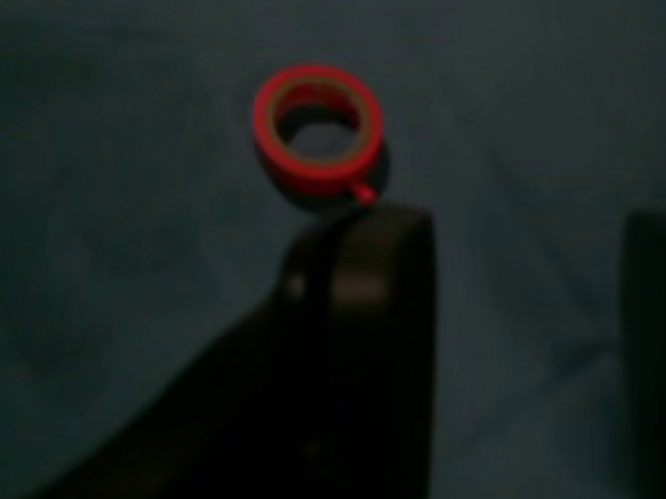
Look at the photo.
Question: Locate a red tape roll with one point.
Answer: (315, 129)

